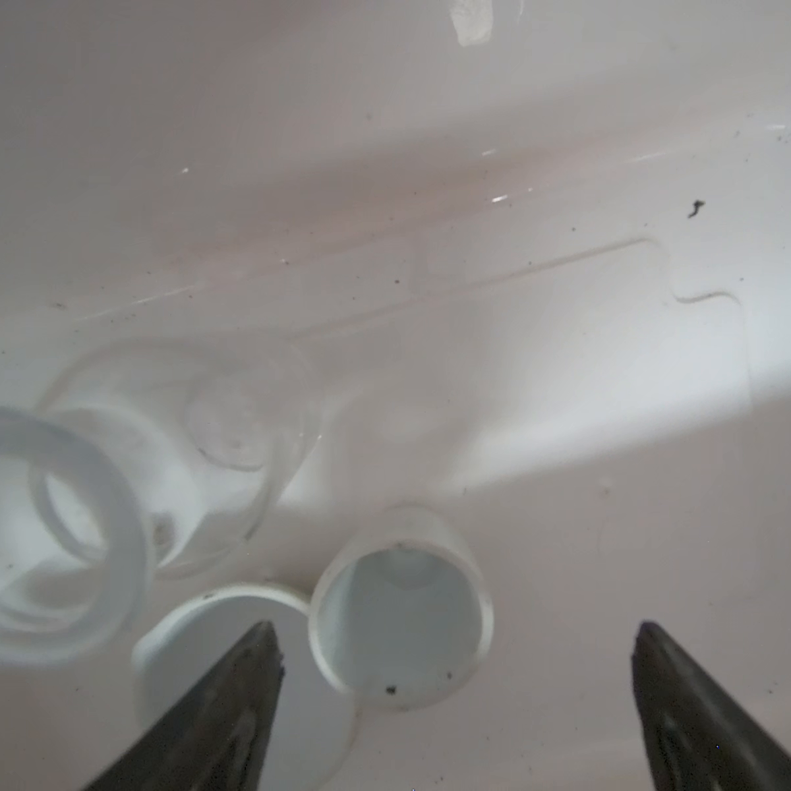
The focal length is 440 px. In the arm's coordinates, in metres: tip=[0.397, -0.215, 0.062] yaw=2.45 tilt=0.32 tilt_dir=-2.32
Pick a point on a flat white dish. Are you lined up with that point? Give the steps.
Flat white dish: pixel (190, 631)
Going straight down, the gripper lands at: (445, 540)
Offset right in the image ~ -0.073 m
Offset up in the image ~ -0.017 m
Image right, in the arm's axes = (cos(yaw), sin(yaw)) = (cos(2.45), sin(2.45)) = (-0.770, 0.638)
Image up, in the arm's axes = (-sin(yaw), cos(yaw)) = (-0.638, -0.770)
Move = offset right * image right + offset up * image up = -0.073 * (-0.770, 0.638) + (-0.017) * (-0.638, -0.770) = (0.067, -0.033) m
Goal = tip + move = (0.397, -0.215) + (0.067, -0.033) = (0.464, -0.248) m
Distance to move = sqrt(0.067**2 + (-0.033)**2) = 0.075 m
Lined up (within 0.02 m)? 0.075 >= 0.02, so no
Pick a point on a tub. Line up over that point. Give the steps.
Tub: pixel (588, 329)
Going straight down, the gripper lands at: (445, 540)
Offset right in the image ~ 0.043 m
Offset up in the image ~ 0.062 m
Image right, in the arm's axes = (cos(yaw), sin(yaw)) = (cos(2.45), sin(2.45)) = (-0.770, 0.638)
Image up, in the arm's axes = (-sin(yaw), cos(yaw)) = (-0.638, -0.770)
Move = offset right * image right + offset up * image up = 0.043 * (-0.770, 0.638) + 0.062 * (-0.638, -0.770) = (-0.073, -0.020) m
Goal = tip + move = (0.397, -0.215) + (-0.073, -0.020) = (0.324, -0.235) m
Distance to move = sqrt((-0.073)**2 + (-0.020)**2) = 0.076 m
Already lined up (within 0.02 m)? 0.076 >= 0.02, so no
